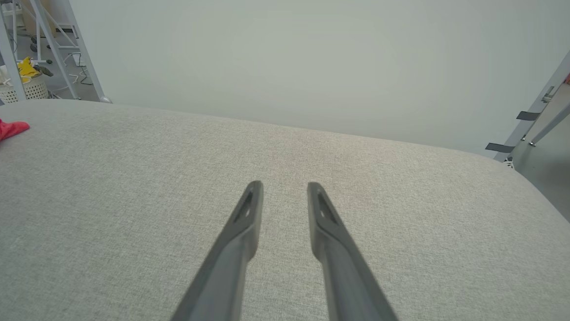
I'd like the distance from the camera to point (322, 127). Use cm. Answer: The camera is 67.2cm from point (322, 127).
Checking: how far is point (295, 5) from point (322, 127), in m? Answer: The distance is about 0.298m.
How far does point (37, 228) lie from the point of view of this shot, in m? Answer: It's 0.228m away.
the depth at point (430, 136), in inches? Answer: The camera is 24.9in from point (430, 136).
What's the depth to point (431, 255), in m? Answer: Its depth is about 0.247m.
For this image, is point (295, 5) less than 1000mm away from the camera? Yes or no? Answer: Yes.
